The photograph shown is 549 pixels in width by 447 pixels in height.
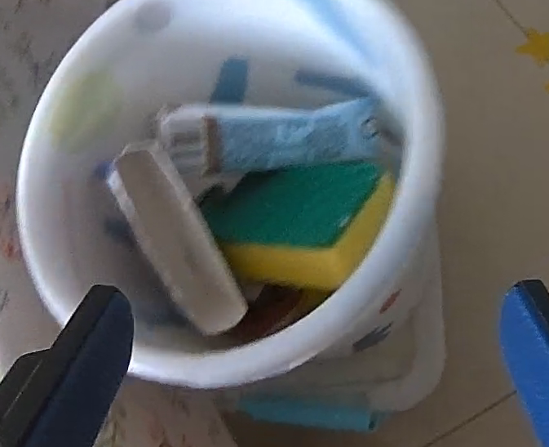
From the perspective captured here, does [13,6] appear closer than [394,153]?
No

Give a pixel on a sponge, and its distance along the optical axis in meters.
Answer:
(307, 219), 0.258 meters

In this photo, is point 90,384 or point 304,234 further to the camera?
point 304,234

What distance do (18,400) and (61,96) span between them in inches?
8.71

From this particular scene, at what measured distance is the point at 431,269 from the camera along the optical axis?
0.37 meters

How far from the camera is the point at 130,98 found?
29.1 cm

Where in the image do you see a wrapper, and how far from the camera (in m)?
(291, 137), 0.292 m

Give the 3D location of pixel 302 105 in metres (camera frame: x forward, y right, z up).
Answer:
(0.337, 0.017, 0.071)

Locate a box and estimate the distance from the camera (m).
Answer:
(179, 227), 0.260 m

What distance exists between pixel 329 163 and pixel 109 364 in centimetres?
21.2

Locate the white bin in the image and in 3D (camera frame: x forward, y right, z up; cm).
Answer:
(422, 146), at (20.5, 5.6, 2.8)

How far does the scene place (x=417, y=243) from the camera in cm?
20.9

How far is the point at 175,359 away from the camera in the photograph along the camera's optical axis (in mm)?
215

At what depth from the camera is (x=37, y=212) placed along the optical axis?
25.6 centimetres

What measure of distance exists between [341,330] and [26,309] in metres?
0.14

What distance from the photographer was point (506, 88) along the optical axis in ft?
1.57

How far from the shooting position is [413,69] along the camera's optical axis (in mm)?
211

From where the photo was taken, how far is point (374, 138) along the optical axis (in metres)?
0.29

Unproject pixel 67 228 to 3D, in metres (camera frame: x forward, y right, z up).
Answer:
(0.263, -0.101, -0.005)

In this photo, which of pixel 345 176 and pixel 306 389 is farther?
pixel 306 389

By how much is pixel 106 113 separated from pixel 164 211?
0.223 feet
